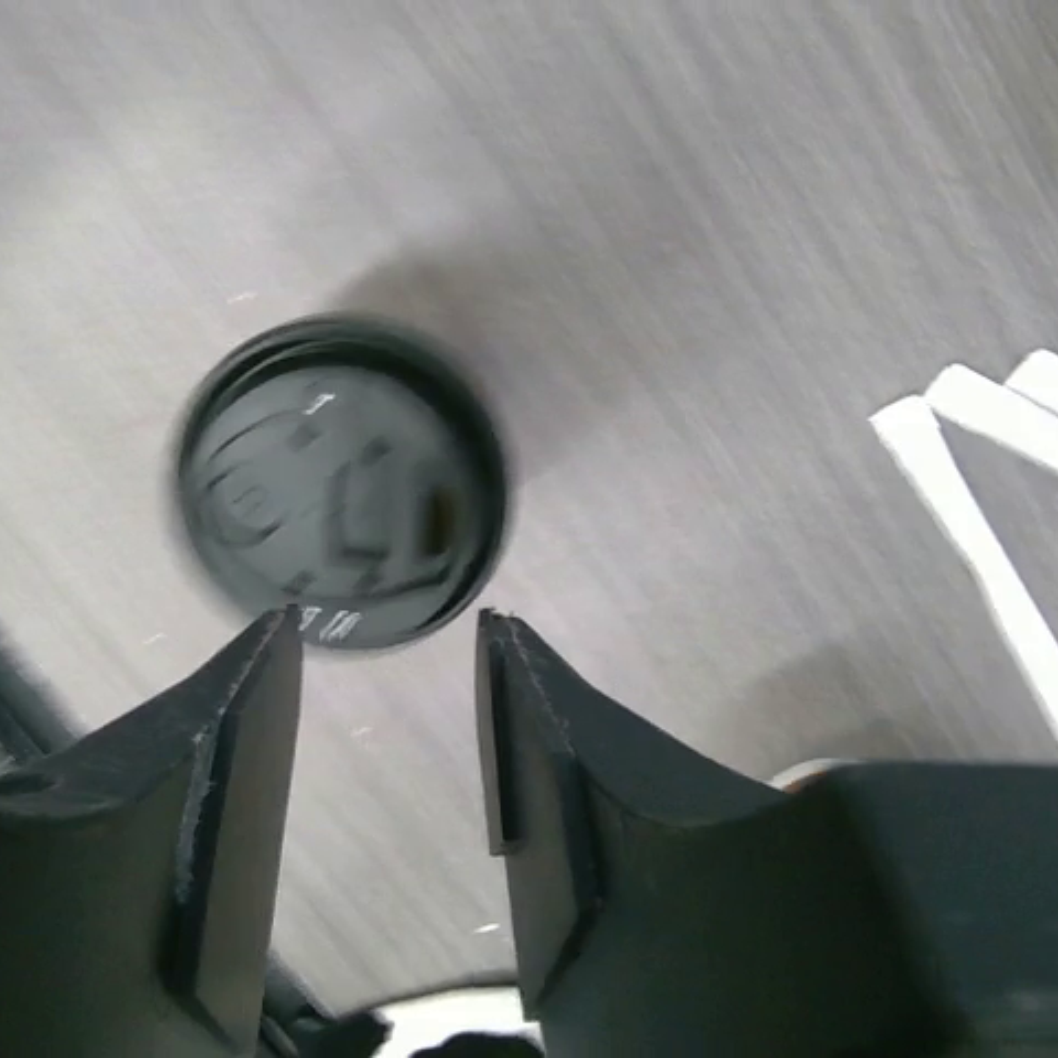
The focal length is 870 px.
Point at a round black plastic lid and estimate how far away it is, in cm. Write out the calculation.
Pixel: (342, 468)
Edges: (341, 316), (341, 646)
Size in the image = 646 - 316 = 330 px
Actual size ≈ 8.4 cm
Depth = focal length · actual size / size in the image = 870 · 8.4 / 330 = 22.1 cm
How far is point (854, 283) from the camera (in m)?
0.279
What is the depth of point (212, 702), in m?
0.099
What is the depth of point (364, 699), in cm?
35.3
